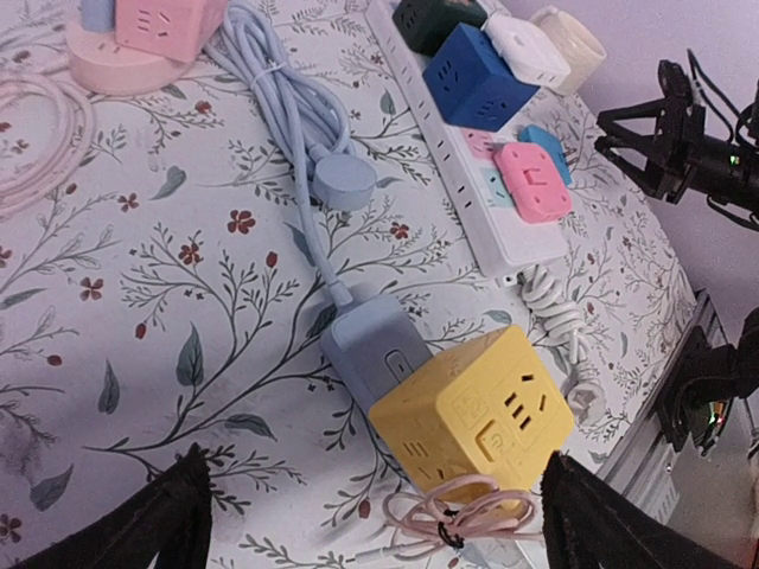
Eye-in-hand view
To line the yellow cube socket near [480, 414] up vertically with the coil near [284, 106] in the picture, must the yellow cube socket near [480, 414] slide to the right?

no

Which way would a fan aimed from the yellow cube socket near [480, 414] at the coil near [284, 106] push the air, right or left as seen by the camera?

left

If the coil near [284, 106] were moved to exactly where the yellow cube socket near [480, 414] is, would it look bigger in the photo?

yes

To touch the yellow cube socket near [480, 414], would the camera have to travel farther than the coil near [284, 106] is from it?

no

